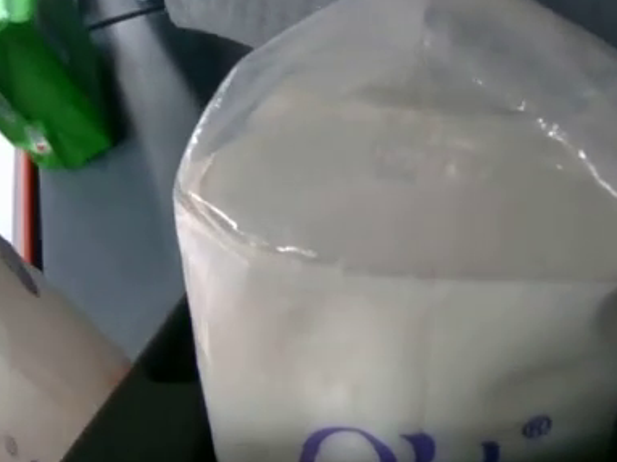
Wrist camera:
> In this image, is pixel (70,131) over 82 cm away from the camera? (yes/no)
No.
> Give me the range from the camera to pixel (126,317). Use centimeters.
About 33.5 cm.
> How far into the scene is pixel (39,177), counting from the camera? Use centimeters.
About 44.3 cm.
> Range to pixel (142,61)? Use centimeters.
About 54.5 cm.
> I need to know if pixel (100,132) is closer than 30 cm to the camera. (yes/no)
No.
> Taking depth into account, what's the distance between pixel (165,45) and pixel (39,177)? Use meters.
About 0.198 m.
